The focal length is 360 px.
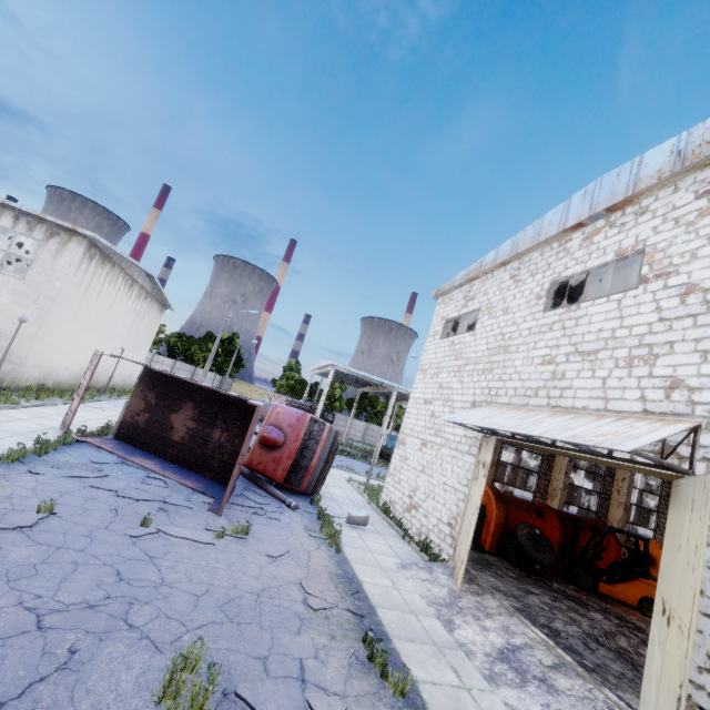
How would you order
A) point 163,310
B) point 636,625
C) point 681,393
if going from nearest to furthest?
point 681,393 < point 636,625 < point 163,310

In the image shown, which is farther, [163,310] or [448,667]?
[163,310]

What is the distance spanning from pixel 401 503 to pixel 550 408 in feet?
27.0

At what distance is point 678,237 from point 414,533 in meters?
11.9

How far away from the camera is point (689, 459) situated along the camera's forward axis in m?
6.18

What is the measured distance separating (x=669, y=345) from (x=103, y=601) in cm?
1084

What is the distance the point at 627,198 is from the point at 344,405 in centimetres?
5777

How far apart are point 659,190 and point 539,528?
12.1 meters

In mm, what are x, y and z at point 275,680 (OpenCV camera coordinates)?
(-1051, 4314, 4703)

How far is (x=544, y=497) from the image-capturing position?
19328 mm

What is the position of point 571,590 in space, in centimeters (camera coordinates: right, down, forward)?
(728, 791, 1191)

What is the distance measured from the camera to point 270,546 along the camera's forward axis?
869 cm

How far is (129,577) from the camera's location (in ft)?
19.2

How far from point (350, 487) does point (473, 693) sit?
46.1 ft

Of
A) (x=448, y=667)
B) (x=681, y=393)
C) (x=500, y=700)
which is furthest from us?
(x=681, y=393)

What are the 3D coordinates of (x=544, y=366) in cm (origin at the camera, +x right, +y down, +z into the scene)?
(540, 33, 1014)

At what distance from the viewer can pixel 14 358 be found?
15.9m

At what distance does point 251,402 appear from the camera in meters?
10.0

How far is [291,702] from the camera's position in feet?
14.6

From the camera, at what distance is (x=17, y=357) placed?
16.0m

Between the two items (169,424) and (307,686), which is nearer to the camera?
(307,686)

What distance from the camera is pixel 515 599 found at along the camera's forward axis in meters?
9.35

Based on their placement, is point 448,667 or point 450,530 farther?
point 450,530
